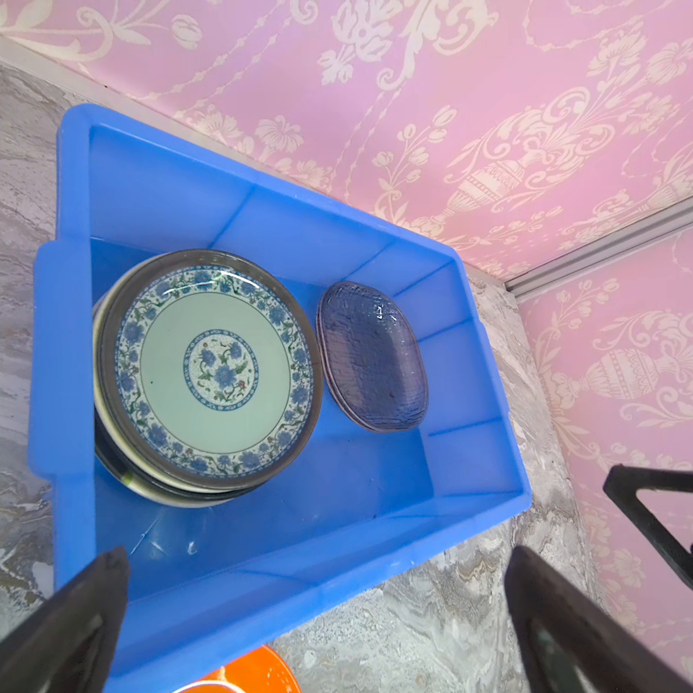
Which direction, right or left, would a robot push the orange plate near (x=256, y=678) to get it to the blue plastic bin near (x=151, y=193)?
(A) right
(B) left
B
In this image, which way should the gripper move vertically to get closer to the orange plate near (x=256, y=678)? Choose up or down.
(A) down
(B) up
A
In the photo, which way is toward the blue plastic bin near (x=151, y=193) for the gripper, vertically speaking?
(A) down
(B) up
B
